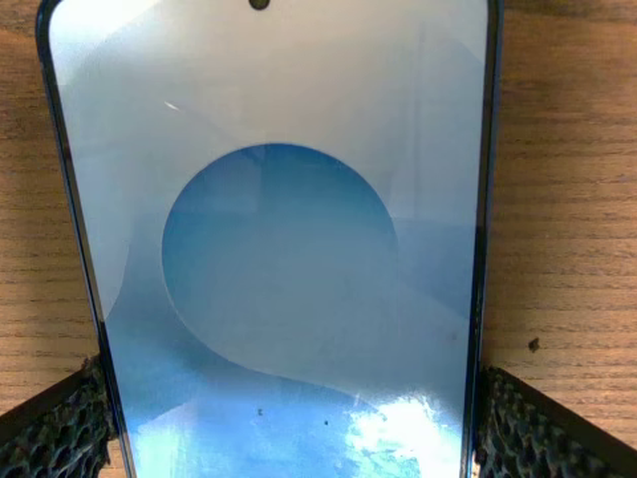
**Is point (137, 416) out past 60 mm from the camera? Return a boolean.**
True

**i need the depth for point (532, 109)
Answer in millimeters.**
Approximately 83 mm.

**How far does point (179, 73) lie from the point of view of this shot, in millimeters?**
Approximately 71 mm.

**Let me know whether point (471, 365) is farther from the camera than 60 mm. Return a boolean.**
True

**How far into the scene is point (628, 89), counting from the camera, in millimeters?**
Approximately 83 mm.

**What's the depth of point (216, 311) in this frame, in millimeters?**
Approximately 83 mm.

